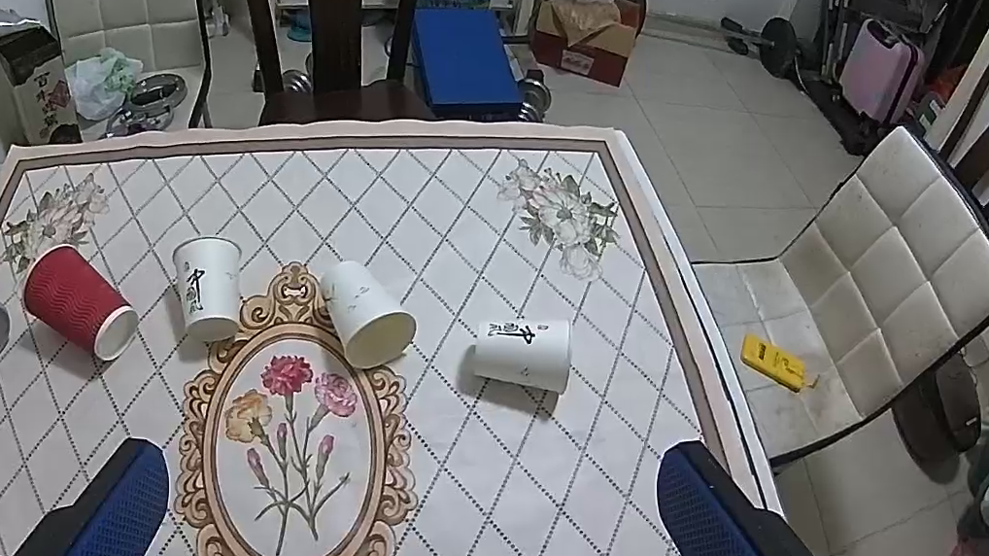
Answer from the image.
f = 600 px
### In the camera image, the plain white paper cup at 369,322 is absent from which side of the red ribbed cup at 67,292: right or left?
left

### If a visual-servo error is the plain white paper cup at 369,322's pixel position minus the red ribbed cup at 67,292's, does the x part of that error point left or right?
right

